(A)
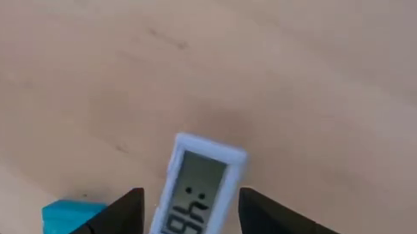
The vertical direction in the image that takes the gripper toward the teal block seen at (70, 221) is down.
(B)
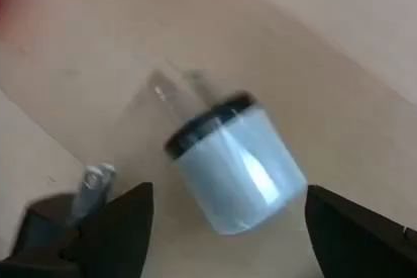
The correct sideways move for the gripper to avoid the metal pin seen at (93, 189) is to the right.
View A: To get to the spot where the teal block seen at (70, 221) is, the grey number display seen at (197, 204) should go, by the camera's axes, 2.8in to the left, 0.5in down and 0.6in forward.
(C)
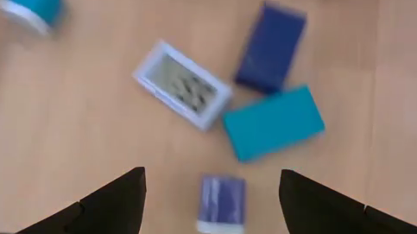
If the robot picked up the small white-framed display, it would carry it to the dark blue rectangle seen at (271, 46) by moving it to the right in the frame.
